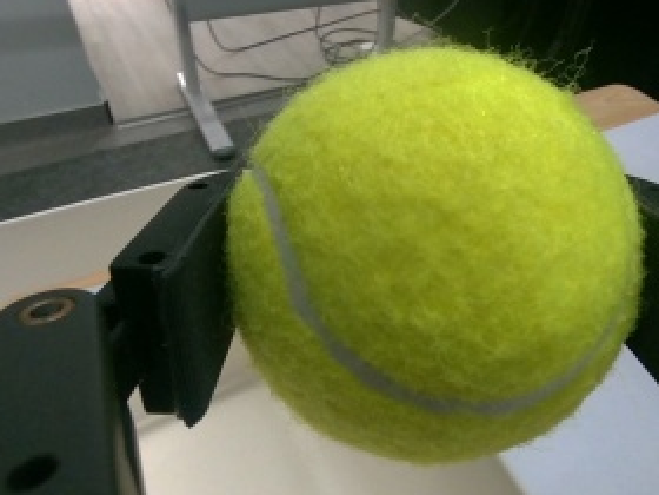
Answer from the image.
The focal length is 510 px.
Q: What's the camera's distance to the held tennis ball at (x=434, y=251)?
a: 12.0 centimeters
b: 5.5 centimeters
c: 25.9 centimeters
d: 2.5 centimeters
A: b
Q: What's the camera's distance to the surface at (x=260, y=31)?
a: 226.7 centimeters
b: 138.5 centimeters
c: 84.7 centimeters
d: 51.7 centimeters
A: a
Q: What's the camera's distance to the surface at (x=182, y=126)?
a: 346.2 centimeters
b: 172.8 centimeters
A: b
